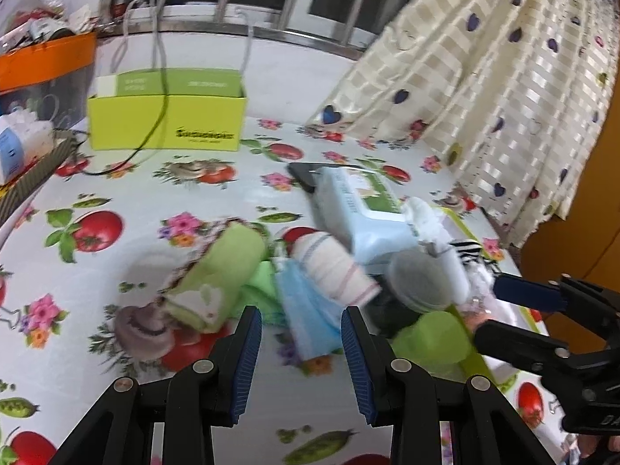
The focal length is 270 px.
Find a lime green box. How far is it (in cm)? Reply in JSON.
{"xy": [195, 122], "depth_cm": 38.0}
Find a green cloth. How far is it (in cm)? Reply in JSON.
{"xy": [203, 300], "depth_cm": 18.5}
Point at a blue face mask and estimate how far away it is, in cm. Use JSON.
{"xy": [313, 316], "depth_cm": 20.1}
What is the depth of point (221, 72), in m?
0.39
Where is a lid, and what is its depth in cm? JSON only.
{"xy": [417, 280], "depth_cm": 22.5}
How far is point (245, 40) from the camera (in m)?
0.45
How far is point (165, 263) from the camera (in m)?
0.24
